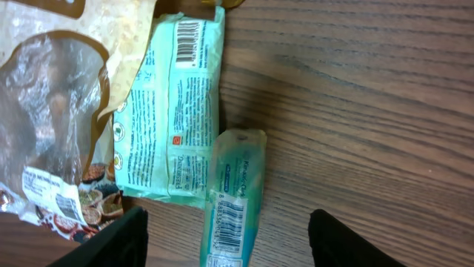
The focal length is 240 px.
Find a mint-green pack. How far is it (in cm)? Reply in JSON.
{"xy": [167, 116], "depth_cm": 15.2}
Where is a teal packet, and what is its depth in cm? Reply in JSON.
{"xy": [235, 178], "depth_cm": 11.7}
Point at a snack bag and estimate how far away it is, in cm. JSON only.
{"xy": [72, 44], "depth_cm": 14.7}
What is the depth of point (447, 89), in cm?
13.8
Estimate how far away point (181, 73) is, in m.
0.145
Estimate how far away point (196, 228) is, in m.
0.187
